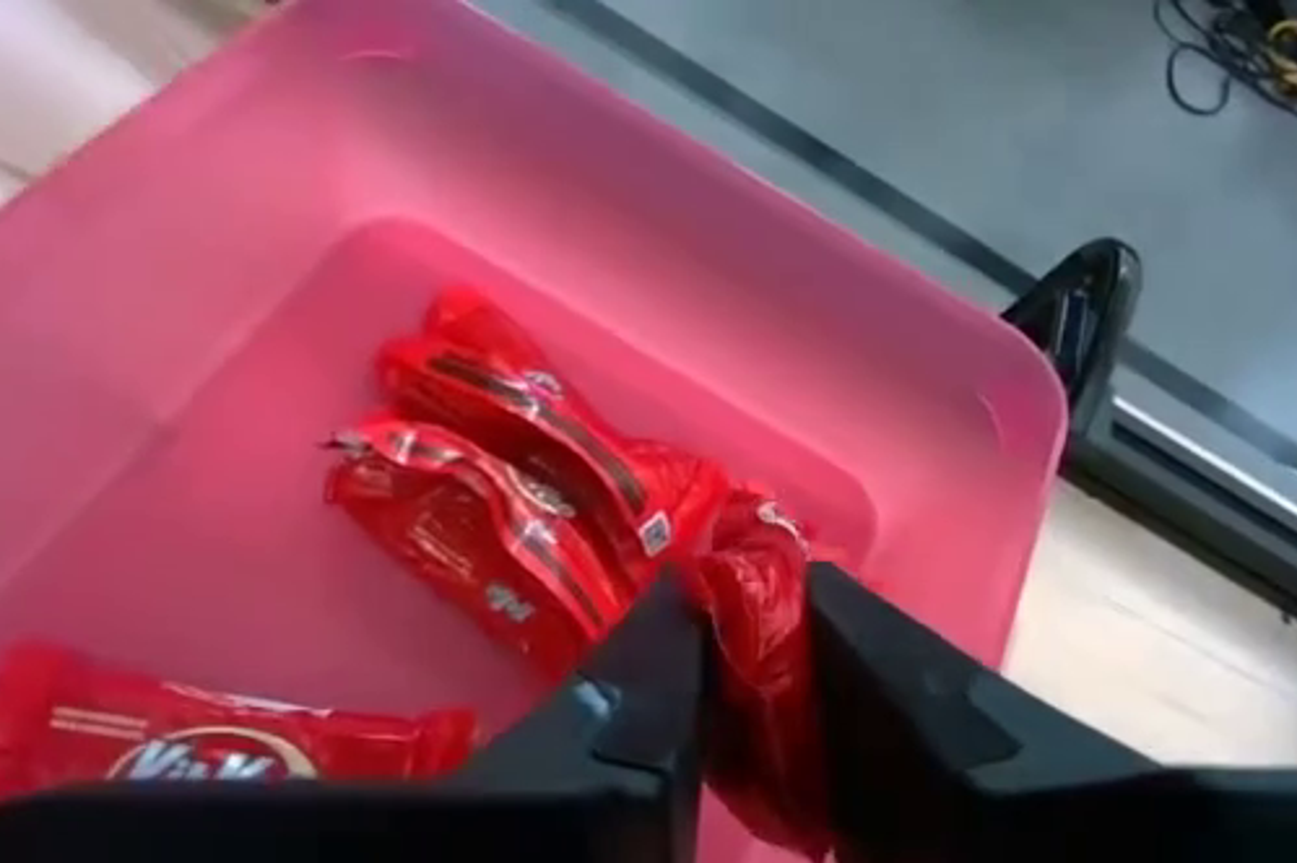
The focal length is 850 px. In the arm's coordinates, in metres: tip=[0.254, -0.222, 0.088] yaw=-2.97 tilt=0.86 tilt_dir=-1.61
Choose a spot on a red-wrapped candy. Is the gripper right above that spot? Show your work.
Red-wrapped candy: at (755, 648)
Spot straight below the gripper: (631, 727)
Offset right in the image ≈ -0.008 m (measured parallel to the ground, though from here the point appears right of the landing spot)
Offset up in the image ≈ -0.011 m (measured parallel to the ground, though from here the point appears above the landing spot)
Image right, in the arm's axes = (cos(yaw), sin(yaw)) = (cos(-2.97), sin(-2.97)) = (-0.985, -0.171)
Image up, in the arm's axes = (-sin(yaw), cos(yaw)) = (0.171, -0.985)
Move = offset right × image right + offset up × image up = -0.008 × (-0.985, -0.171) + (-0.011) × (0.171, -0.985) = (0.006, 0.012) m
New position = tip + move = (0.254, -0.222) + (0.006, 0.012) = (0.260, -0.210) m
Distance to move = √(0.006² + 0.012²) = 0.013 m
Lined up (within 0.02 m)? 0.013 < 0.02, so yes
